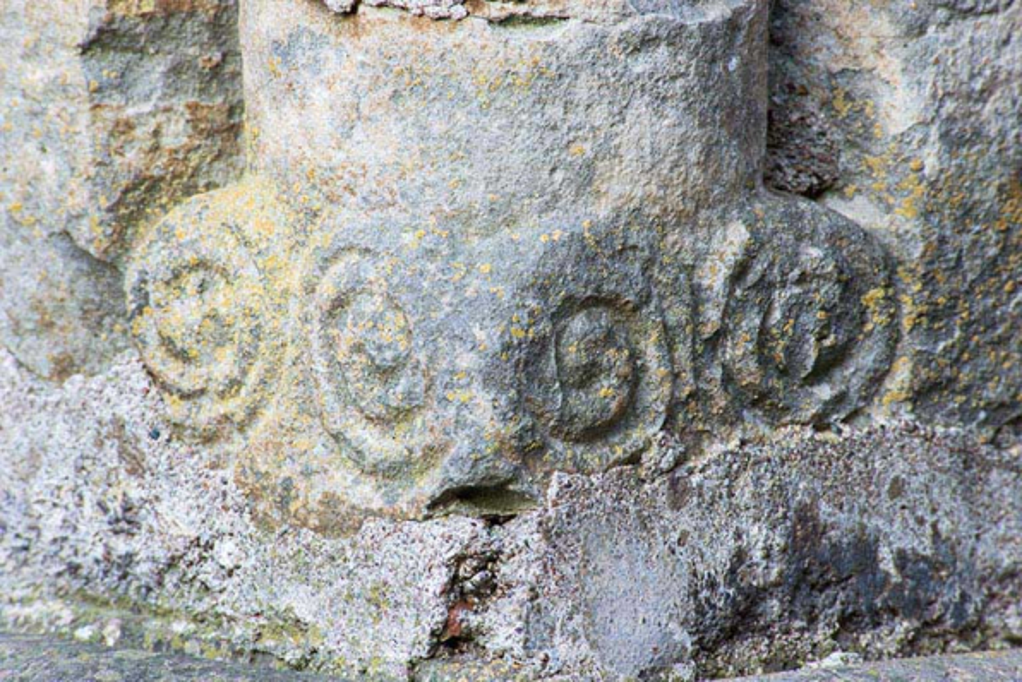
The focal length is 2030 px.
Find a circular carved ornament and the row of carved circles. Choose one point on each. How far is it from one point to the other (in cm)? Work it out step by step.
Circular carved ornament: pixel (199, 319), depth ≈ 69.7 cm
Row of carved circles: pixel (565, 367), depth ≈ 65.5 cm
Gap across the image ≈ 12.5 cm
Depth gap = 69.7 - 65.5 = 4.2 cm
Straight-line distance = √(gap across the image² + depth gap²) = √(12.5² + 4.2²) = 13.2 cm
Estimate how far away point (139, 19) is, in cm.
70.4
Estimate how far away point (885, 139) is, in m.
0.718
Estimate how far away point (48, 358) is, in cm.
74.6
